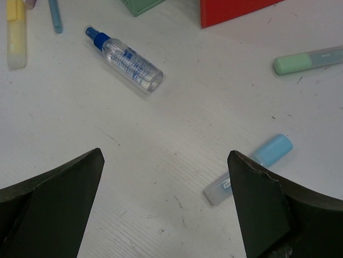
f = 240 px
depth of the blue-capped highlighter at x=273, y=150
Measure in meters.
around 0.274 m
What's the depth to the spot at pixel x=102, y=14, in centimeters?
around 36.3 cm
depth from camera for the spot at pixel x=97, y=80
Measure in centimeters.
around 32.9 cm
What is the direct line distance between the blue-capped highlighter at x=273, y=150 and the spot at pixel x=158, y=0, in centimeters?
around 27.4 cm
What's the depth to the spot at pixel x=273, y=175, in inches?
around 4.0 in
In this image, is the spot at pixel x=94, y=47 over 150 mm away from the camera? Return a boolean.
true
